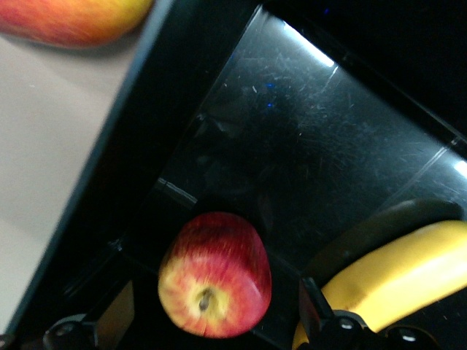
In a swap of the apple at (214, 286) and the banana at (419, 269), is the banana's trip across the image toward the left or right? Format: JSON

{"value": "left"}

Taking x to grow rightward, would the offset dx = x_centre - x_object for the banana be positive or negative? Format: JSON

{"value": "negative"}

